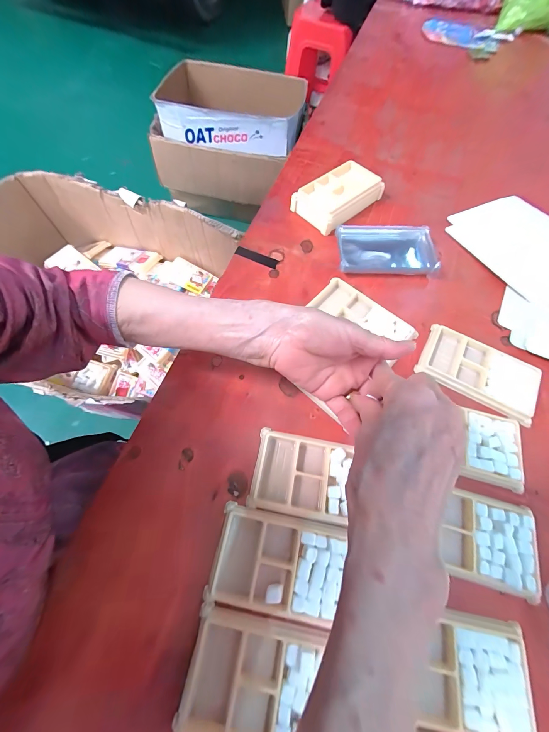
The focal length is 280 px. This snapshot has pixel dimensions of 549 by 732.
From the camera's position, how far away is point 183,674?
0.764 ft

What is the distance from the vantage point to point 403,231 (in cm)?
43.9

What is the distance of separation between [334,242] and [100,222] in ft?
1.933

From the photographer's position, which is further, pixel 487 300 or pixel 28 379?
pixel 487 300

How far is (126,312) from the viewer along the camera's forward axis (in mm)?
260

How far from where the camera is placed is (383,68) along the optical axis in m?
0.685

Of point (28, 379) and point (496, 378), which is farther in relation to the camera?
point (496, 378)

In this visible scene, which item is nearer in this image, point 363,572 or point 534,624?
point 363,572

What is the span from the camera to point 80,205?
0.652 m

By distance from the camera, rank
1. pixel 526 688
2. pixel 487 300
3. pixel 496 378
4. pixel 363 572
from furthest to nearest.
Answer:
1. pixel 487 300
2. pixel 496 378
3. pixel 526 688
4. pixel 363 572

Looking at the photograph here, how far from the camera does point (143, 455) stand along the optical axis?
0.302m

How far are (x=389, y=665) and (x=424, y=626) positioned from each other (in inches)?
0.87

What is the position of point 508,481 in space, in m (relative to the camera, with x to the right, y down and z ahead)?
(0.243, 0.120, 0.294)

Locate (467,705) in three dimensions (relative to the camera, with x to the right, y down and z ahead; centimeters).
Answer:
(15.1, 26.5, 22.1)

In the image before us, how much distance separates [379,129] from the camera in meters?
0.593

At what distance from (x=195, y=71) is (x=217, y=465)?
1.665 meters

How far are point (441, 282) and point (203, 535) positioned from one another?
0.452 m

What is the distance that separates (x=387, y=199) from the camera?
493 mm

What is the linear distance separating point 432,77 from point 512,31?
44.1cm

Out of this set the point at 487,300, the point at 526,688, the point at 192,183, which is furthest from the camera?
the point at 192,183

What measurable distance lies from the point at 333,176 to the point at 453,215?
21.1 cm

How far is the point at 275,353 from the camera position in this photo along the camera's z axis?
0.223m

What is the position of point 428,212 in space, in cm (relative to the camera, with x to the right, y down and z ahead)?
(26.2, -26.1, 48.1)
